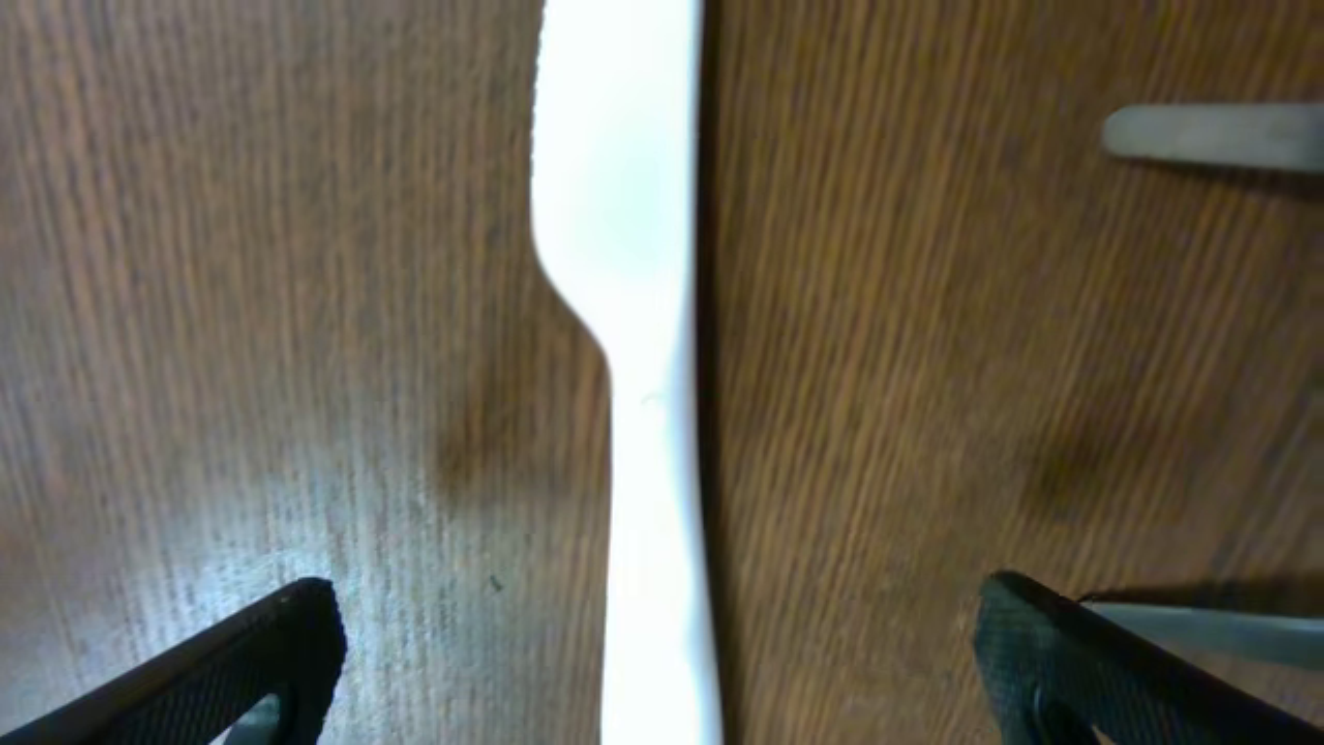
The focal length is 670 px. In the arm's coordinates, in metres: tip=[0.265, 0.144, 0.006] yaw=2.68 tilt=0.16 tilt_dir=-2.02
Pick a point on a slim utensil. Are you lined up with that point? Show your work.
Slim utensil: at (617, 58)
Spot straight below the gripper: (658, 548)
Offset right in the image ≈ -0.007 m
Offset up in the image ≈ 0.074 m
Image right, in the arm's axes = (cos(yaw), sin(yaw)) = (cos(2.68), sin(2.68)) = (-0.895, 0.445)
Image up, in the arm's axes = (-sin(yaw), cos(yaw)) = (-0.445, -0.895)
Move = offset right · image right + offset up · image up = -0.007 · (-0.895, 0.445) + 0.074 · (-0.445, -0.895) = (-0.027, -0.069) m
Target = tip + move = (0.265, 0.144) + (-0.027, -0.069) = (0.238, 0.075) m
Length of the move = √((-0.027)² + (-0.069)²) = 0.074 m
Lined up (within 0.02 m)? 0.074 ≥ 0.02, so no
